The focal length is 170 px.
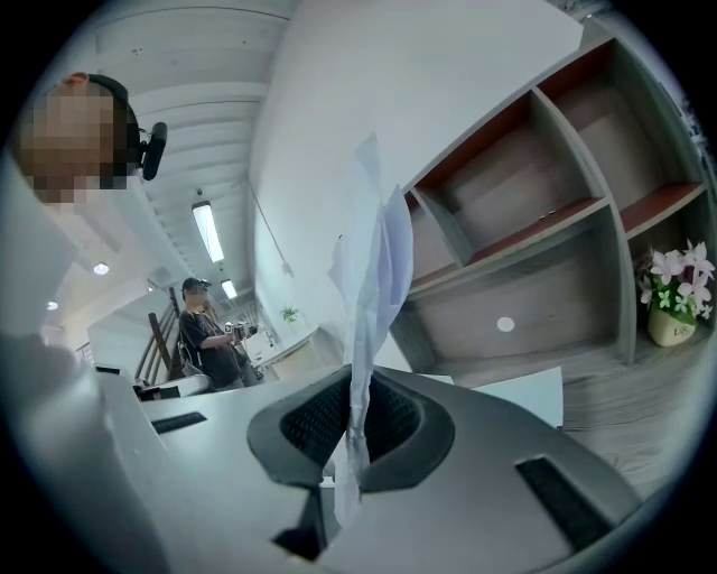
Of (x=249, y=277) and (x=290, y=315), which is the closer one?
(x=290, y=315)

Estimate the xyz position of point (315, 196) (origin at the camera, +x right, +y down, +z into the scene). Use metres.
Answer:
(-0.228, -0.452, 0.807)

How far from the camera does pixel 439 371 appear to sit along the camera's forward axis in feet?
1.83

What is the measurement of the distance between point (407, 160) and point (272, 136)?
3.587 feet

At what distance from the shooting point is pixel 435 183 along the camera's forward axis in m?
0.37

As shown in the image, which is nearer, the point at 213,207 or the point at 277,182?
the point at 277,182

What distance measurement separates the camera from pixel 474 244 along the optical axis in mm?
395

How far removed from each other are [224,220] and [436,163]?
2564mm

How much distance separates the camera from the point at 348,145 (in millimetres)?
545

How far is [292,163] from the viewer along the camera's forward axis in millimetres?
834

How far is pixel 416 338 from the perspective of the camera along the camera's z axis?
614 millimetres

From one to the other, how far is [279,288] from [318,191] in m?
1.47

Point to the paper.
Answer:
(375,269)

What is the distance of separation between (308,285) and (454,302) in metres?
1.03

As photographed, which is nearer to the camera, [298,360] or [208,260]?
[298,360]

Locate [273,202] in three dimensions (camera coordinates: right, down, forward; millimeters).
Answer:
(-679, -650, 1190)

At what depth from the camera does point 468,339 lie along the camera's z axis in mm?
496

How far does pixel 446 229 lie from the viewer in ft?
1.11
